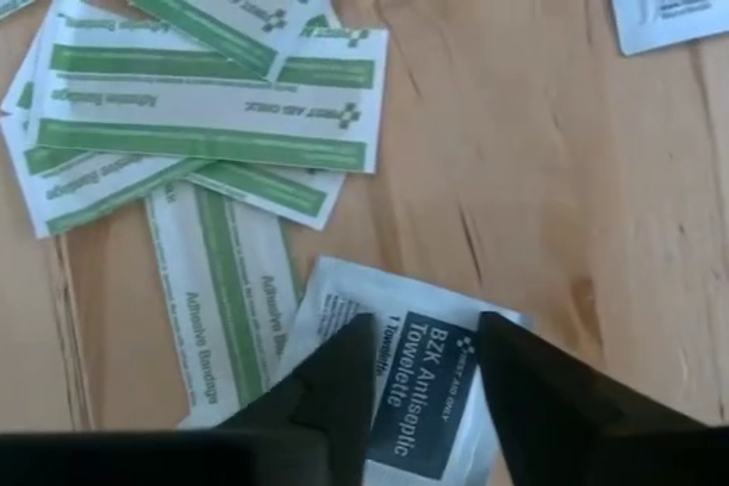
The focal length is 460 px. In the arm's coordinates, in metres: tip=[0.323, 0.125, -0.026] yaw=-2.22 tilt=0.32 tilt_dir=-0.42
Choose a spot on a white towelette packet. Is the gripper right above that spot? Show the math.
White towelette packet: pixel (416, 378)
Where the gripper would land: (433, 330)
Offset right in the image ≈ -0.004 m
Offset up in the image ≈ -0.012 m
Image right, in the arm's axes = (cos(yaw), sin(yaw)) = (cos(-2.22), sin(-2.22)) = (-0.605, -0.797)
Image up, in the arm's axes = (-sin(yaw), cos(yaw)) = (0.797, -0.605)
Move = offset right × image right + offset up × image up = -0.004 × (-0.605, -0.797) + (-0.012) × (0.797, -0.605) = (-0.007, 0.010) m
Target = tip + move = (0.323, 0.125) + (-0.007, 0.010) = (0.316, 0.135) m
Distance to move = √((-0.007)² + 0.010²) = 0.012 m
Lined up (within 0.02 m)? 0.012 < 0.02, so yes
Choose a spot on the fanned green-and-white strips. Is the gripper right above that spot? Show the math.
Fanned green-and-white strips: pixel (200, 104)
Where the gripper would land: (433, 330)
Offset right in the image ≈ -0.056 m
Offset up in the image ≈ 0.054 m
Image right, in the arm's axes = (cos(yaw), sin(yaw)) = (cos(-2.22), sin(-2.22)) = (-0.605, -0.797)
Image up, in the arm's axes = (-sin(yaw), cos(yaw)) = (0.797, -0.605)
Move = offset right × image right + offset up × image up = -0.056 × (-0.605, -0.797) + 0.054 × (0.797, -0.605) = (0.077, 0.012) m
Target = tip + move = (0.323, 0.125) + (0.077, 0.012) = (0.400, 0.137) m
Distance to move = √(0.077² + 0.012²) = 0.078 m
Lined up (within 0.02 m)? 0.078 ≥ 0.02, so no
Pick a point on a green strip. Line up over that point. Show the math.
Green strip: pixel (221, 273)
Where the gripper would land: (433, 330)
Offset right in the image ≈ -0.052 m
Offset up in the image ≈ 0.013 m
Image right, in the arm's axes = (cos(yaw), sin(yaw)) = (cos(-2.22), sin(-2.22)) = (-0.605, -0.797)
Image up, in the arm's axes = (-sin(yaw), cos(yaw)) = (0.797, -0.605)
Move = offset right × image right + offset up × image up = -0.052 × (-0.605, -0.797) + 0.013 × (0.797, -0.605) = (0.042, 0.034) m
Target = tip + move = (0.323, 0.125) + (0.042, 0.034) = (0.365, 0.159) m
Distance to move = √(0.042² + 0.034²) = 0.054 m
Lined up before the move (within 0.02 m)? 0.054 ≥ 0.02, so no
